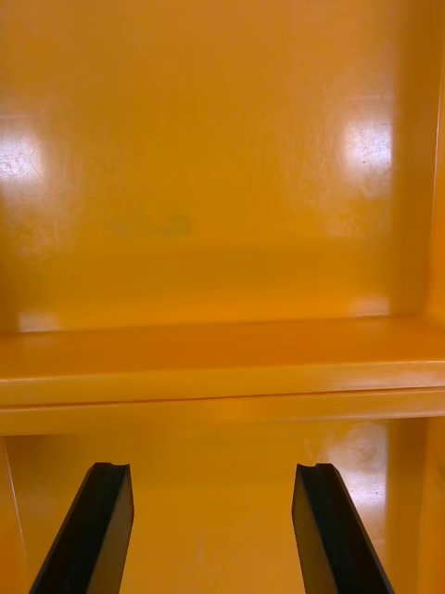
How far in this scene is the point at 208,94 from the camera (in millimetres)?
214

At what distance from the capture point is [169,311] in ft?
0.79

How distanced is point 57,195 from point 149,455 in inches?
7.37

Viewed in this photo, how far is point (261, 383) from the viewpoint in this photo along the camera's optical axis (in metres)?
0.18

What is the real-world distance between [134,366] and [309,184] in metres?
0.15

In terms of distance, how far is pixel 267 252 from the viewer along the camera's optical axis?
0.764 feet

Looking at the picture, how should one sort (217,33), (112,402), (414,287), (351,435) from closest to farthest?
(112,402), (217,33), (414,287), (351,435)

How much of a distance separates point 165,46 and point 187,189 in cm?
8.1

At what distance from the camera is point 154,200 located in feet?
0.74

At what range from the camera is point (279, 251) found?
0.764ft

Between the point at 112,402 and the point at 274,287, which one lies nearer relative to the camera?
the point at 112,402

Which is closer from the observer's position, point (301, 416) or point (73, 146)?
point (301, 416)

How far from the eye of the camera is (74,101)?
215mm

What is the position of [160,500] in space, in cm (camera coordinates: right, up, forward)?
(-4.0, -15.1, 26.9)

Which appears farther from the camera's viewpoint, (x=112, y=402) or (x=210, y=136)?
(x=210, y=136)

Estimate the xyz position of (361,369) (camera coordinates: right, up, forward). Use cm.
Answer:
(7.3, -3.6, 18.1)

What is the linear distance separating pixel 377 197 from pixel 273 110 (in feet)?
0.27

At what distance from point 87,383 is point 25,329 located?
90 millimetres

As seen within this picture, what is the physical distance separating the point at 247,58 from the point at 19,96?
0.14 meters

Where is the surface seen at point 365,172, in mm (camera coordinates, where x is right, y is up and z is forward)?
(93, 76, 223)

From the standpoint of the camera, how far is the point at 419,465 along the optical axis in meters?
0.27

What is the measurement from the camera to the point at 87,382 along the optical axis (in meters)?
0.18

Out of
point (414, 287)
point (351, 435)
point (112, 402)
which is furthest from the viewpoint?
point (351, 435)
